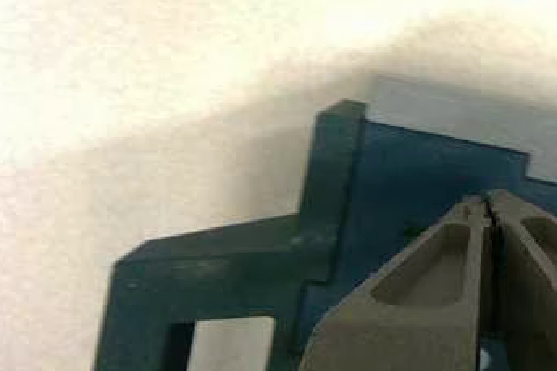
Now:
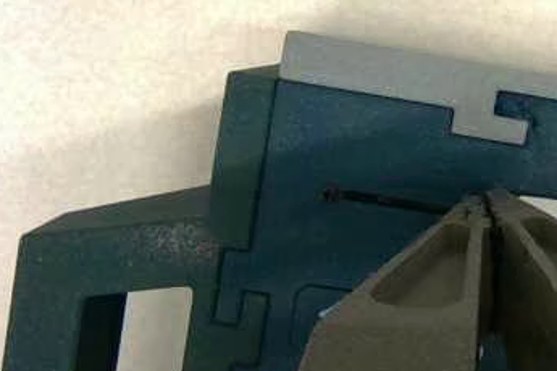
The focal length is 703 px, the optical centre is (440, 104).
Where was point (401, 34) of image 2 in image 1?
[454, 74]
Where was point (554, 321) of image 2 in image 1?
on the gripper
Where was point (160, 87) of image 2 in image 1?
[221, 119]
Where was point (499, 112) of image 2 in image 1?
out of view
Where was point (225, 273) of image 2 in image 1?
[305, 304]
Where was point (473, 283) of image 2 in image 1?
on the gripper
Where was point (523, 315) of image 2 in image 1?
on the gripper
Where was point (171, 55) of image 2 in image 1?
[233, 88]
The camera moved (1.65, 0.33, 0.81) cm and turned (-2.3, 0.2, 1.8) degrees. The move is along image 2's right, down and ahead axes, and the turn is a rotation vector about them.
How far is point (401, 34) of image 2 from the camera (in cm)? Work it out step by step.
In image 1: (454, 74)
Lens distortion: small
Corrected for the turn = (454, 74) rotated by (2.3, -0.2, -1.8) degrees = (450, 45)
Disparity in x = 450 − 401 = 49 px
Pixels from centre = 450 − 440 = 10 px
Depth = (focal length × move right − pixels from centre × move ahead) / disparity = (703 × 1.65 − 10 × 0.81) / 49 = (1159.95 − 8.1) / 49 = 1151.85 / 49 = 23.5 cm
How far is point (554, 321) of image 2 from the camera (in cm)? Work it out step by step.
In image 1: it moves with the camera, so can't triangulate
Estimated depth ≈ 9.0 cm
